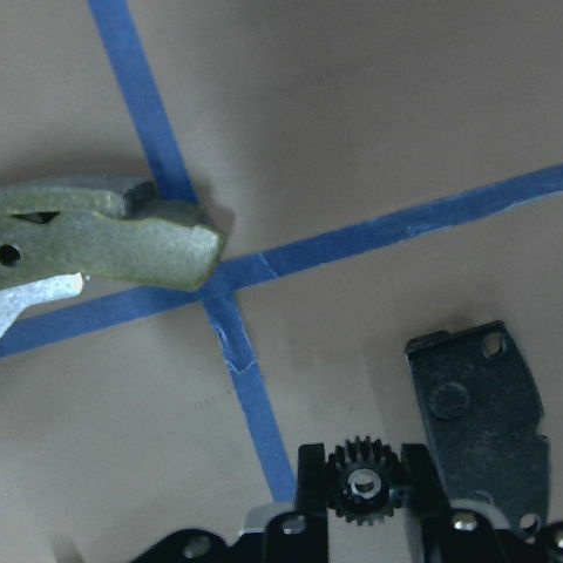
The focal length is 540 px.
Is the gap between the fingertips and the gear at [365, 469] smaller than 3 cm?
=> yes
